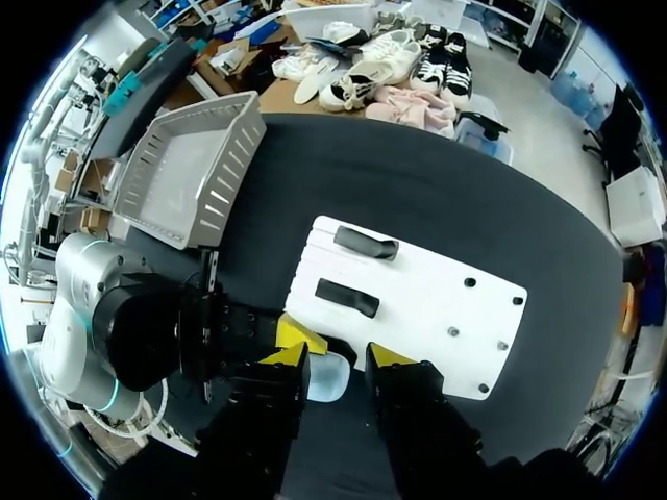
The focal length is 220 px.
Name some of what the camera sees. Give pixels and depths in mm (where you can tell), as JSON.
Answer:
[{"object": "case", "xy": [329, 379]}, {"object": "box", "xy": [182, 172], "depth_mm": 339}]

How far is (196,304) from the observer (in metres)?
0.132

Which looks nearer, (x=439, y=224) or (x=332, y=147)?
(x=439, y=224)

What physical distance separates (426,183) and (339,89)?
1.554ft

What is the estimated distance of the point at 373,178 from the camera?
0.268 m

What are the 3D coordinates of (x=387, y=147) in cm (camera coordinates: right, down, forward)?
(6.8, -15.8, 27.0)

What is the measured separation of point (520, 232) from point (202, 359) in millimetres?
384

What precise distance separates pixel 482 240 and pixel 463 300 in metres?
0.082

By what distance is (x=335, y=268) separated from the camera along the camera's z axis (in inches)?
10.09

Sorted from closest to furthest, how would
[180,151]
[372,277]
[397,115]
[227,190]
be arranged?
[372,277]
[227,190]
[180,151]
[397,115]

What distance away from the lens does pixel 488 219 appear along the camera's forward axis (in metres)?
0.237

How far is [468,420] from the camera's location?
8.28 inches

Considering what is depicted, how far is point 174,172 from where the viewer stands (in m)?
0.345

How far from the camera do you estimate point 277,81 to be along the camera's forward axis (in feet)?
2.039

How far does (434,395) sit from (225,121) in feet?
1.506

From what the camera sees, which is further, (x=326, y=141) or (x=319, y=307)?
(x=326, y=141)

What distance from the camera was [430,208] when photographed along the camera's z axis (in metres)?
0.252

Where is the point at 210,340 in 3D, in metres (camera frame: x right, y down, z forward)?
(-0.097, 0.059, 0.138)
